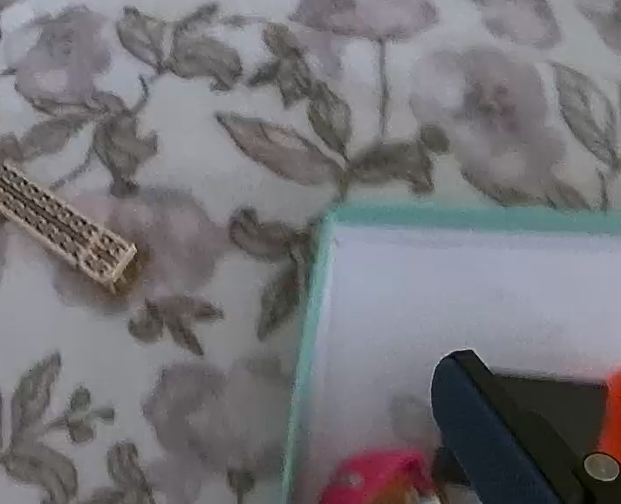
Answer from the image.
| camera-to-bed at <371, 34> distance | 23.8 centimeters |
| depth to the tray at <307, 364> | 16.6 centimeters |
| depth order pixel <581, 436> vs pixel <371, 236> - farther | pixel <371, 236> |
| camera-to-perforated bar at <61, 231> distance | 19.6 centimeters |
| the bed at <371, 34>–the tray at <307, 364> distance | 15.7 centimeters |
| point-to-point distance the perforated bar at <61, 231>–pixel <129, 257> | 3.2 centimeters |
| pixel <153, 366> depth (from camera) | 19.4 centimeters |
